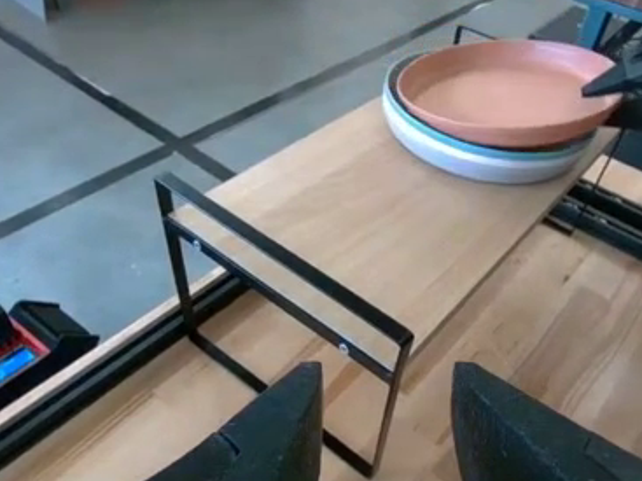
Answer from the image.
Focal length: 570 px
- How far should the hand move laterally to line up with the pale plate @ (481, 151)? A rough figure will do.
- Right 4 in
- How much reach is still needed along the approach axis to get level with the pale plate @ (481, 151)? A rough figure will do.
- 14 in
